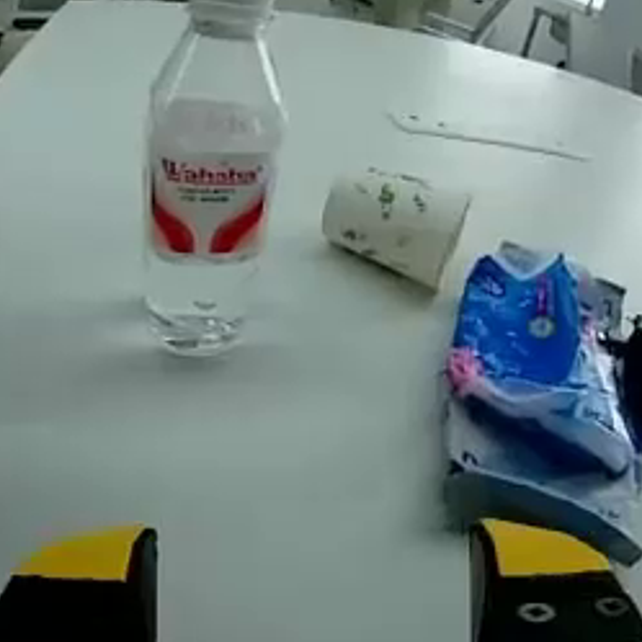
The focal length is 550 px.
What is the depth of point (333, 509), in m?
0.21
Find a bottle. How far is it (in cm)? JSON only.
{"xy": [210, 166], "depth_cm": 19.5}
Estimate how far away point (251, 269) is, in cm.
24.4
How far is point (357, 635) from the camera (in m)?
0.17
